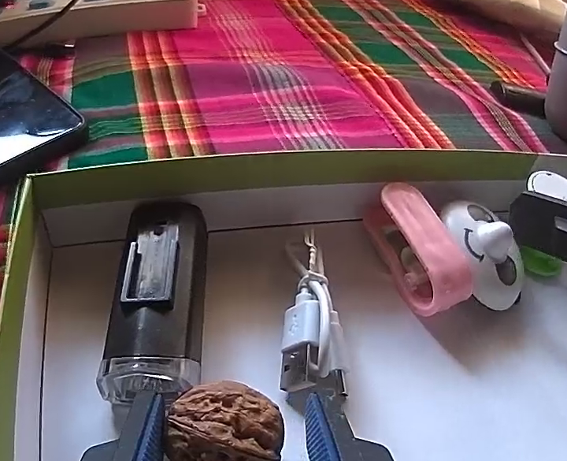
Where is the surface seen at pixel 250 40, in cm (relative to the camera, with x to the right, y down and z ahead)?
(-2.1, -13.1, 31.7)

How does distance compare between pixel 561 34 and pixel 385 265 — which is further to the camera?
pixel 561 34

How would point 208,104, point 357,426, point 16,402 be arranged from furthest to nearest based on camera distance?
1. point 208,104
2. point 357,426
3. point 16,402

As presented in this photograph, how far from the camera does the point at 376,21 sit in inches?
15.05

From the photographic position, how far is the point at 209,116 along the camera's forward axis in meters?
0.240

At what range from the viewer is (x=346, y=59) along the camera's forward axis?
1.031 feet

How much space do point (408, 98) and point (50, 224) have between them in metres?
0.217

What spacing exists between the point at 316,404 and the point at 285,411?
3.0 centimetres

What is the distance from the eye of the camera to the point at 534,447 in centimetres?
13.6

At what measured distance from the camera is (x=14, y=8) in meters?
0.288

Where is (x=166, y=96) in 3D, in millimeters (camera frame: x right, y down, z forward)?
(-61, -73, 249)

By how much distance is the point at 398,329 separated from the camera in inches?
6.37

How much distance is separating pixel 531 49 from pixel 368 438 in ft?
1.400

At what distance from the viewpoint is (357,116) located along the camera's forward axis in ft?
0.841

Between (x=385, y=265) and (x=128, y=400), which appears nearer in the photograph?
(x=128, y=400)

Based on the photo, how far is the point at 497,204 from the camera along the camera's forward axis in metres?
0.207

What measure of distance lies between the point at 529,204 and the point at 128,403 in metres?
0.146

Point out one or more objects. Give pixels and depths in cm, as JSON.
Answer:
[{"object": "walnut", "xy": [225, 438], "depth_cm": 10.4}]
